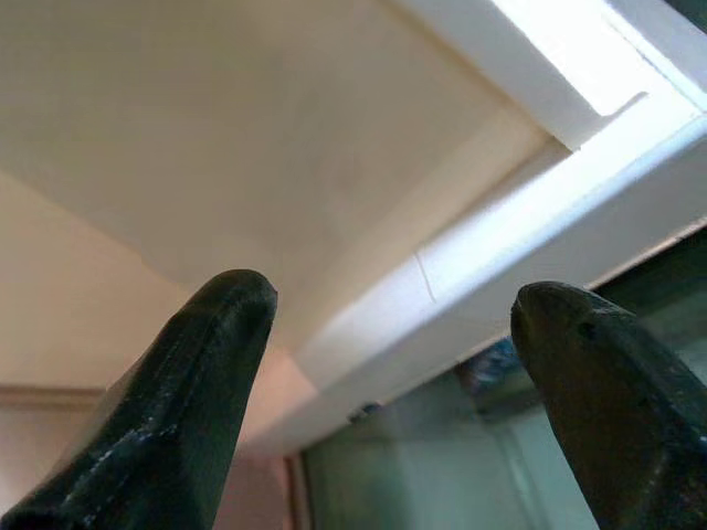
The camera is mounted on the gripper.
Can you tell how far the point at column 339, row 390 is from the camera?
It's roughly 22.8 inches from the lens.
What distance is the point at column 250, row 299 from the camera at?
Somewhere near 3.4 inches.
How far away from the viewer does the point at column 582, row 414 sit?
3.1 inches.
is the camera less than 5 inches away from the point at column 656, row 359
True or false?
true
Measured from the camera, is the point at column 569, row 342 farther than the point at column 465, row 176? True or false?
false
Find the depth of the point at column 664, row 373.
The camera is 2.5 inches from the point at column 664, row 373.
